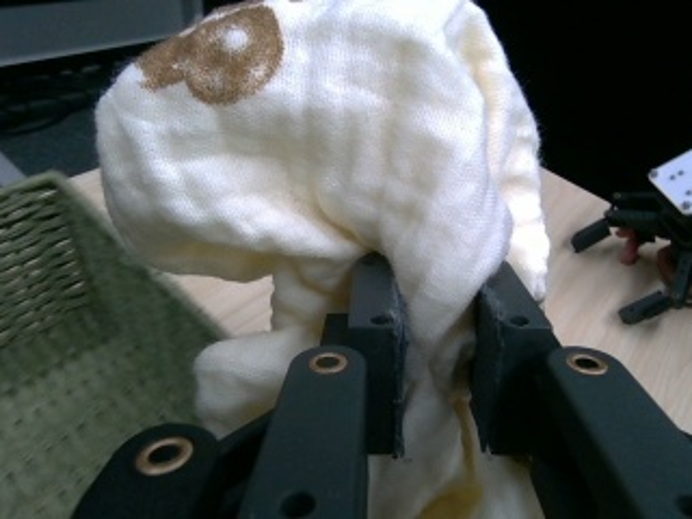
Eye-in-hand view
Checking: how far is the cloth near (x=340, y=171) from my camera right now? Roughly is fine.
~4 inches
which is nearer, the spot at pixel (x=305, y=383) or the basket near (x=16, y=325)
the spot at pixel (x=305, y=383)
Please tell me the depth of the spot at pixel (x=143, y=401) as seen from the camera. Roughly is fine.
~12 inches
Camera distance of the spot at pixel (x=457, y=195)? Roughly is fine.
~3 inches
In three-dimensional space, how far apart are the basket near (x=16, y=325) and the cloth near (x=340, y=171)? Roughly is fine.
~13 inches
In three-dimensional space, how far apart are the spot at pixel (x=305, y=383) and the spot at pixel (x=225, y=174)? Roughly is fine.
~2 inches
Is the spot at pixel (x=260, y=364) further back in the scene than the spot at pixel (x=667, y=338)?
nope
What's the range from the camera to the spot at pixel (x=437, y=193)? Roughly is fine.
~3 inches
